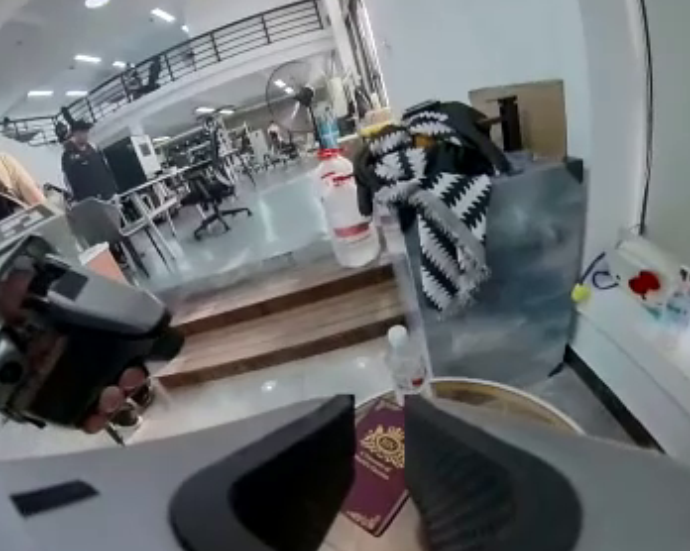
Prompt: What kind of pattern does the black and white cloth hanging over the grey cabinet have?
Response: Zigzag

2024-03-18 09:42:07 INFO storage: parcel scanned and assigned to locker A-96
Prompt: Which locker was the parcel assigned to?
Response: The parcel was assigned to locker A-96.

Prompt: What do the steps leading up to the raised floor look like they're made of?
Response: Wood or wood-look boards

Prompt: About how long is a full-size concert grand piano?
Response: A full-size concert grand piano is about 2.7 metres long, or roughly 9 feet.

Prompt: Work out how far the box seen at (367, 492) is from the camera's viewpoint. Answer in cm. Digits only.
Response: 45.5

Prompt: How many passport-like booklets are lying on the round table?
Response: There is one booklet on the table.

